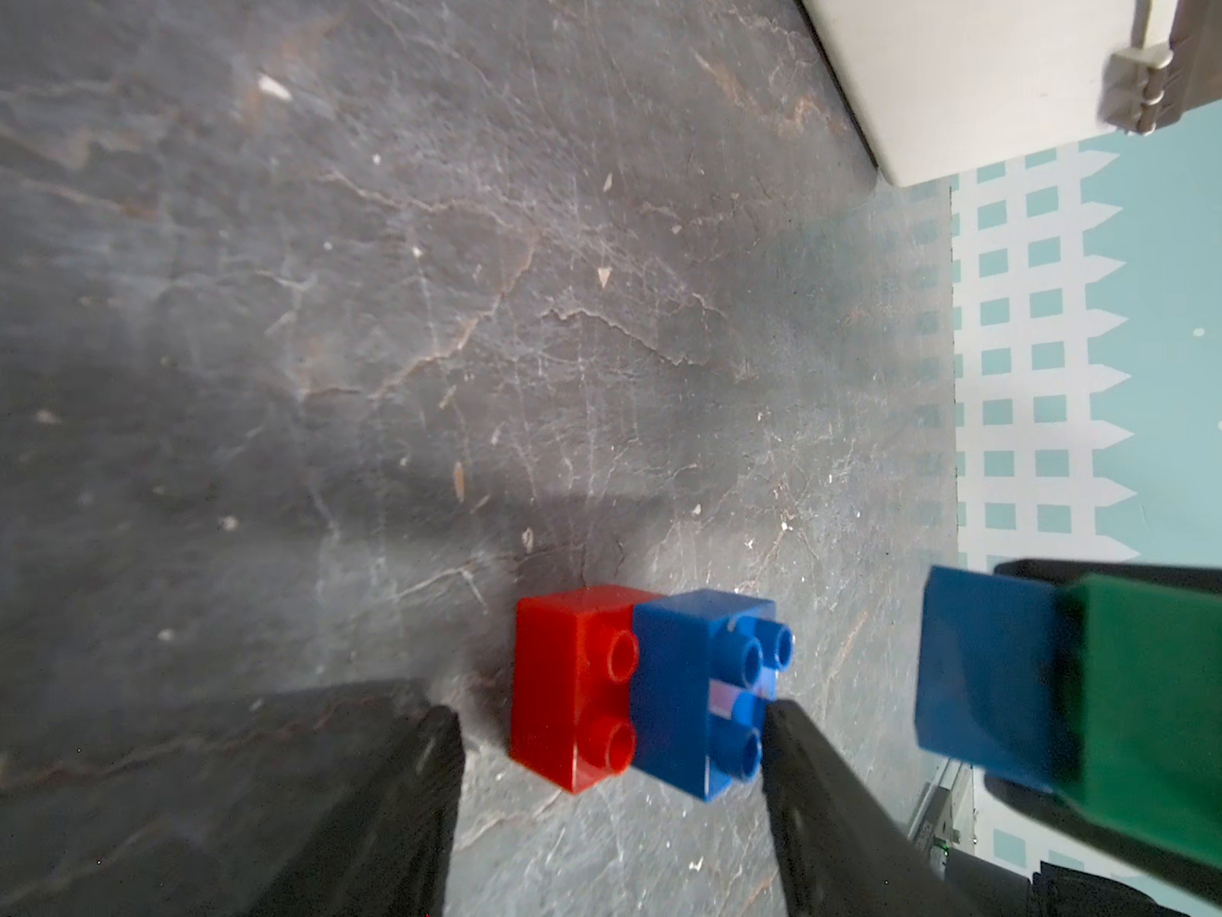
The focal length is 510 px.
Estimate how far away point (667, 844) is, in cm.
15.0
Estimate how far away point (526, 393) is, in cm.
11.5
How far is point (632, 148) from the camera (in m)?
0.15
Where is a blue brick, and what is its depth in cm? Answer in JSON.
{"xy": [715, 641], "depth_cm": 9.9}
